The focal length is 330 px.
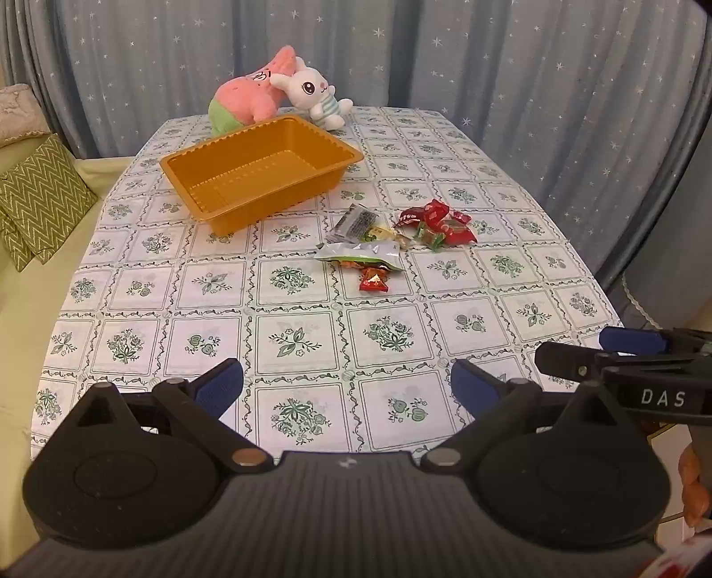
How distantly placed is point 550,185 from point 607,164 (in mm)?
284

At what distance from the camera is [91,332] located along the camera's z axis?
31.8cm

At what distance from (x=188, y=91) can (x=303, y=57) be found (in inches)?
15.95

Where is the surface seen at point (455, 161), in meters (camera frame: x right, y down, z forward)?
(0.225, -0.252, 0.637)

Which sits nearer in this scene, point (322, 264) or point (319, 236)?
point (322, 264)

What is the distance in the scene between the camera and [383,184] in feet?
1.81

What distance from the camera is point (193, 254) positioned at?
0.42 metres

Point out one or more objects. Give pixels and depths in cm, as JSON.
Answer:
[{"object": "empty orange tray", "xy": [311, 133], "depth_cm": 54.7}, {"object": "pink plush", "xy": [249, 98], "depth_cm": 56.7}, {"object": "white bunny plush", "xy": [311, 93], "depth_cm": 61.2}, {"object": "grey sachet", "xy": [356, 219], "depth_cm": 45.3}, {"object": "silver-green pouch", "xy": [360, 255], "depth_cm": 40.3}, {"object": "small red candy", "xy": [374, 281], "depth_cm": 38.2}]

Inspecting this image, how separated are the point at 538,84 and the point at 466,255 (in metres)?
0.77

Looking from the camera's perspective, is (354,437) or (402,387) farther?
(402,387)

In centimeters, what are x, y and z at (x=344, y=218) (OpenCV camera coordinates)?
(-0.4, -8.8, 45.4)

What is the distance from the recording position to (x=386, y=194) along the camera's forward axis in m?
0.54

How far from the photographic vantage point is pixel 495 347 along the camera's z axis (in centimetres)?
34.9

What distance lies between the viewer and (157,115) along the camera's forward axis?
0.95 metres

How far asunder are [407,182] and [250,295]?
13.67 inches

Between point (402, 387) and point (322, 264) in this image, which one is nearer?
point (402, 387)

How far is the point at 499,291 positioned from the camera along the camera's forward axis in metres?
0.41

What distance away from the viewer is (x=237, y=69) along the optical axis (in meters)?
0.88
